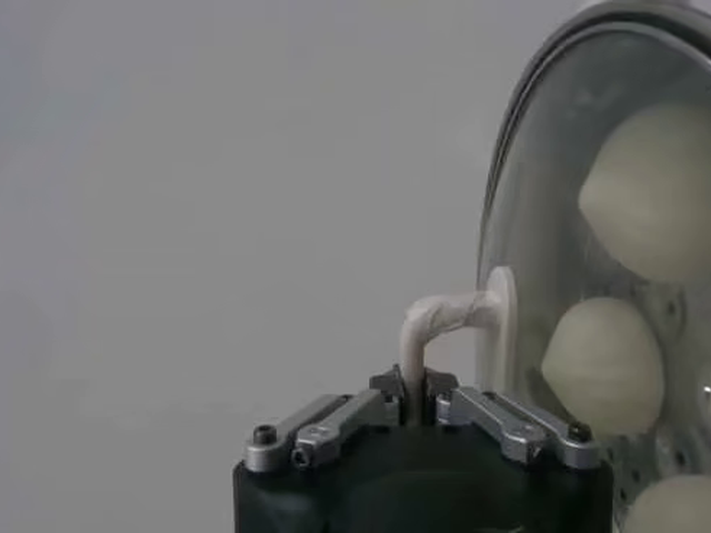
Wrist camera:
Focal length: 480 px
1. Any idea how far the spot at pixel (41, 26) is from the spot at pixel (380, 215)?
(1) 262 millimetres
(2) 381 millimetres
(2)
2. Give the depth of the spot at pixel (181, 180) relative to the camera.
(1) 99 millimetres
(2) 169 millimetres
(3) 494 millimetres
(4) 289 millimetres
(3)
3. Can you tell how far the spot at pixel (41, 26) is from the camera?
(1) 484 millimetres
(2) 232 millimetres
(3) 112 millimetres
(1)
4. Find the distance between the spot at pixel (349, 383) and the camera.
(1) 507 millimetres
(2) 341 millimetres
(1)
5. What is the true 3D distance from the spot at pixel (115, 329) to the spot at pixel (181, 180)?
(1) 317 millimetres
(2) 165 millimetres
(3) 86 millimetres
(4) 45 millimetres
(2)
